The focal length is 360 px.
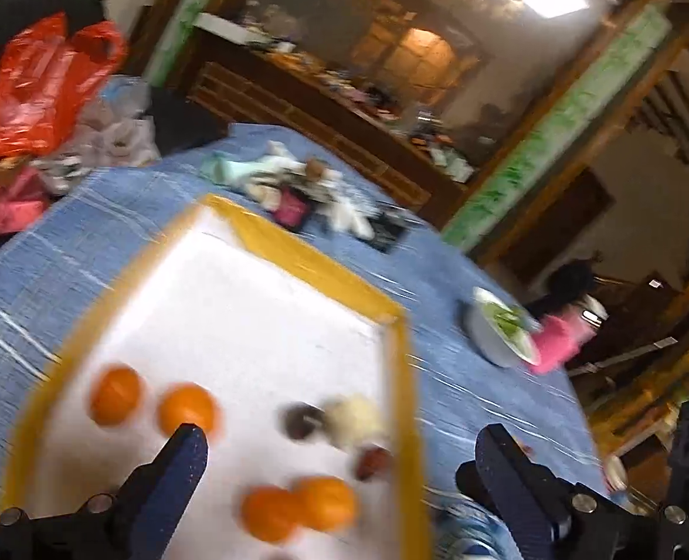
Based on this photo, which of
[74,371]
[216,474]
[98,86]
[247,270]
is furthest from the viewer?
[98,86]

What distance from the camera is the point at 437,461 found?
0.936 feet

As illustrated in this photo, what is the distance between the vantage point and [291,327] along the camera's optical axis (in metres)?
0.303

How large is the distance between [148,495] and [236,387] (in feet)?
0.538

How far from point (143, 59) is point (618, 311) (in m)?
4.327

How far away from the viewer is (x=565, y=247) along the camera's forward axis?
4.398 metres

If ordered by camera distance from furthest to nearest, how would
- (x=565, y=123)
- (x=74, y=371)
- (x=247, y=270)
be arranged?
(x=565, y=123), (x=247, y=270), (x=74, y=371)

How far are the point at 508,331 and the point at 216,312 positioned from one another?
44.8 centimetres

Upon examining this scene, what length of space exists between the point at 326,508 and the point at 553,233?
5160mm

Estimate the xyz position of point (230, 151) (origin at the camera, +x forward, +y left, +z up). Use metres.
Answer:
(0.483, 0.163, 0.190)

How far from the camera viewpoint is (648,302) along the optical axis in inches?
106.72

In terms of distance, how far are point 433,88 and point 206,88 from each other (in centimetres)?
84.6

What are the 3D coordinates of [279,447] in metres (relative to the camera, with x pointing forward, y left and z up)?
(0.211, 0.042, -0.107)

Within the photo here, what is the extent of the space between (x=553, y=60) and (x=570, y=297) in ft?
7.865

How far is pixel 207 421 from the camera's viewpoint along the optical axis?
0.170 m

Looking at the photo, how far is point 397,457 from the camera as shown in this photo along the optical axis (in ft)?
0.799

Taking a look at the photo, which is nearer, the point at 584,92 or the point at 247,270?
the point at 247,270

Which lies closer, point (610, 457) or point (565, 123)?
point (565, 123)

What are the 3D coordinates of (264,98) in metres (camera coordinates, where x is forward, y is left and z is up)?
(1.122, 0.273, 0.638)

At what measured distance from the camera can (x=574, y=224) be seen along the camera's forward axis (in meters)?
4.247

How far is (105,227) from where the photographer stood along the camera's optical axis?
9.32 inches

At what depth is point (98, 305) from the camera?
16.0 cm
